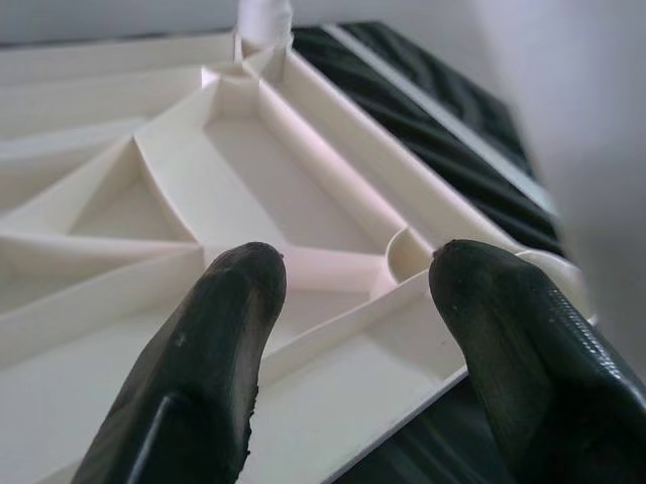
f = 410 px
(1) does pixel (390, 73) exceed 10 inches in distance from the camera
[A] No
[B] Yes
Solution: B
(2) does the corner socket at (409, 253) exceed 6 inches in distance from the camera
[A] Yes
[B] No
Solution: A
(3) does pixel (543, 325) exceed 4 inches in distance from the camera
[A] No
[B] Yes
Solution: A
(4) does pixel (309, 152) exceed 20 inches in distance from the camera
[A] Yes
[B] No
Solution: B
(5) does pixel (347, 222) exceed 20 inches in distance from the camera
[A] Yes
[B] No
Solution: B
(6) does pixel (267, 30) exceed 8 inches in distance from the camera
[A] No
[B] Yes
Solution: B
